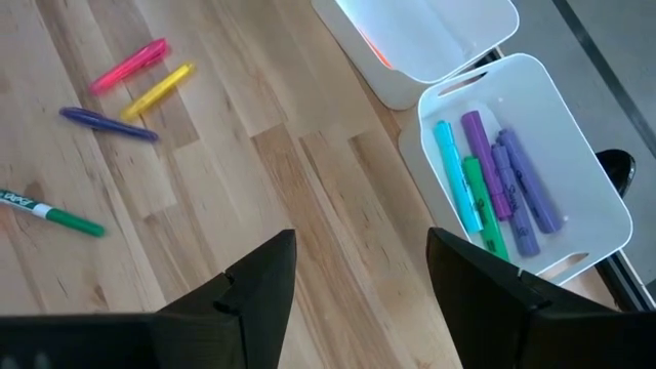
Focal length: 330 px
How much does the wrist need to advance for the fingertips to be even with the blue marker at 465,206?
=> Approx. 209 mm.
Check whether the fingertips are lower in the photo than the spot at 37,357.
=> Nope.
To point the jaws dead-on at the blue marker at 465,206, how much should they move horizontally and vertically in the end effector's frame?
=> Right 122 mm, down 81 mm.
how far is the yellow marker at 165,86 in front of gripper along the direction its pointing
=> Approx. 245 mm.
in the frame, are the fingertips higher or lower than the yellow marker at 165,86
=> Lower.
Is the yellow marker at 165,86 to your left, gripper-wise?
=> Yep.
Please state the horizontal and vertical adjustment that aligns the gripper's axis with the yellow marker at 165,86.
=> Left 177 mm, up 32 mm.
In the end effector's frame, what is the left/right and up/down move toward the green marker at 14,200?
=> Left 289 mm, down 58 mm.
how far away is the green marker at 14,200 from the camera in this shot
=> Approx. 287 mm.
